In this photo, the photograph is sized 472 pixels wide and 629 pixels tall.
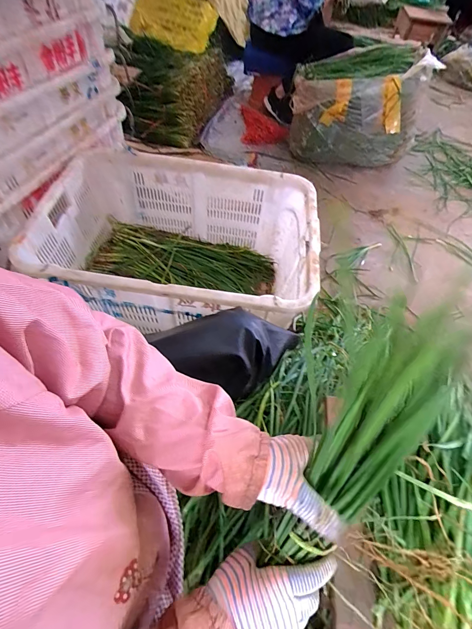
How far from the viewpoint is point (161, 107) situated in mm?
1444

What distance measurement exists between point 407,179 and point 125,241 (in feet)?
4.624

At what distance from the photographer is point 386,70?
1355 millimetres

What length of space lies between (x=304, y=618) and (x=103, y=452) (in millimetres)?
260

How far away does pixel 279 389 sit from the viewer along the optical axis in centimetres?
58.3

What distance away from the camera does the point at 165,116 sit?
1434mm

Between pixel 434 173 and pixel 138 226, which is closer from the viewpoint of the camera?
pixel 138 226

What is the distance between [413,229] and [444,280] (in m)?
0.301

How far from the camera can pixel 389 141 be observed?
4.737 ft

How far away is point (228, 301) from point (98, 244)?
0.575m

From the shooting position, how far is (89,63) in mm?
825

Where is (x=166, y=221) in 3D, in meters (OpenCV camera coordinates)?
(-0.236, -0.317, 1.060)

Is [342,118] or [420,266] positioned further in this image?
[342,118]

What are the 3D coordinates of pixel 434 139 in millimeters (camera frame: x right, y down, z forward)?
(1188, -1050, 1860)

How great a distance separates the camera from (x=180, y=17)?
1971mm

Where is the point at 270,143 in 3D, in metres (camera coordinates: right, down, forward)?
(0.183, -0.903, 1.635)

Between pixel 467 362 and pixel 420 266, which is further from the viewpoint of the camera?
pixel 420 266

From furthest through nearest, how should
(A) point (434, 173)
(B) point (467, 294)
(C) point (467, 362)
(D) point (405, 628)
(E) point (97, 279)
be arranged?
(A) point (434, 173) → (B) point (467, 294) → (C) point (467, 362) → (E) point (97, 279) → (D) point (405, 628)

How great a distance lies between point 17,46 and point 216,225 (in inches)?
24.52

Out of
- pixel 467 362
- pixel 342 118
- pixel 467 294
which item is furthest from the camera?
pixel 342 118

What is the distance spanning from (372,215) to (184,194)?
0.873 meters

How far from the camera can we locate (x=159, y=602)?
1.199 ft

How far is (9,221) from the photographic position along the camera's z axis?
76.9 cm
